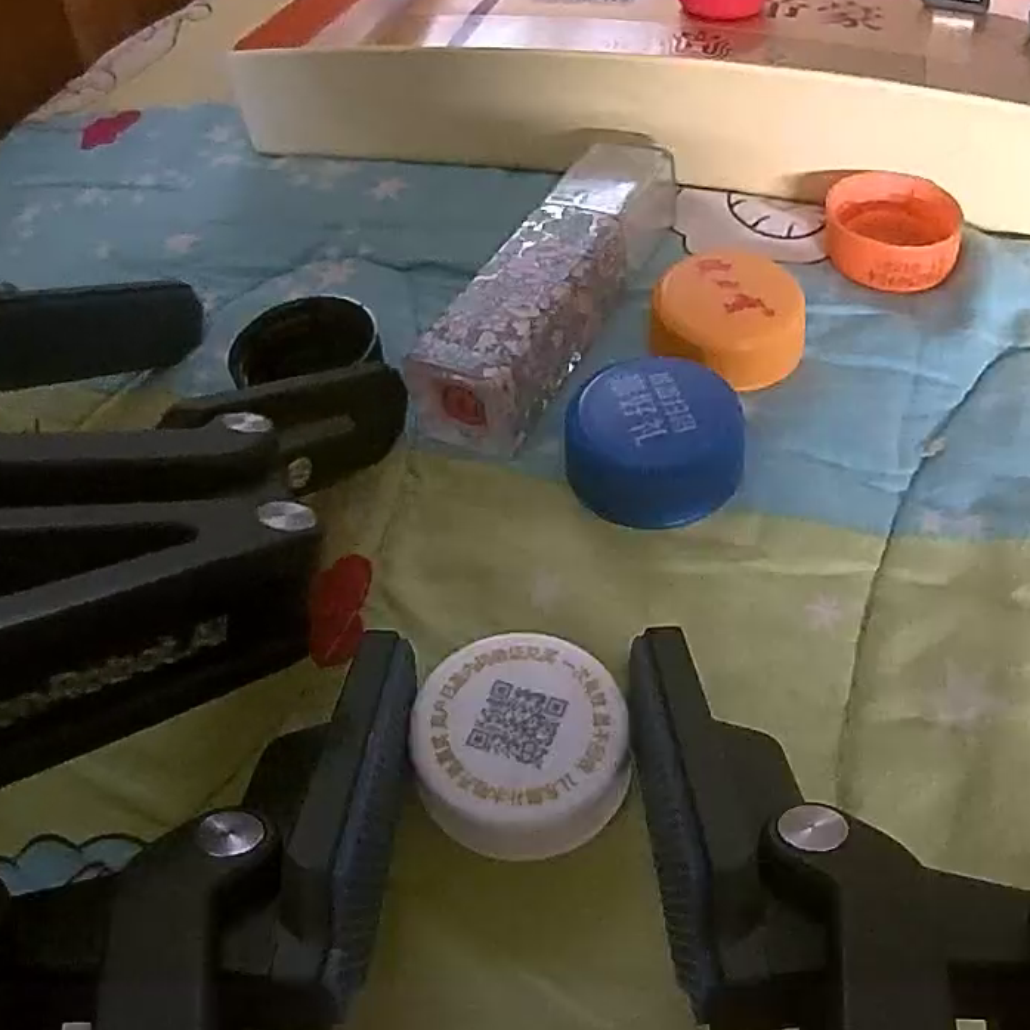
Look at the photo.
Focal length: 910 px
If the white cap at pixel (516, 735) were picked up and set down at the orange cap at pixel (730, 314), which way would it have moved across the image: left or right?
Right
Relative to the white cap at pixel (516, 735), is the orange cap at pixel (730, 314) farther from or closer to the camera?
Farther
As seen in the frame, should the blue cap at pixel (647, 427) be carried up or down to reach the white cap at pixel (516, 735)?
Down
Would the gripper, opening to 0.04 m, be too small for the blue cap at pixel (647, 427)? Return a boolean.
False
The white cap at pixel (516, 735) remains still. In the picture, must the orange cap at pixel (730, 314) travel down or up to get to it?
Down
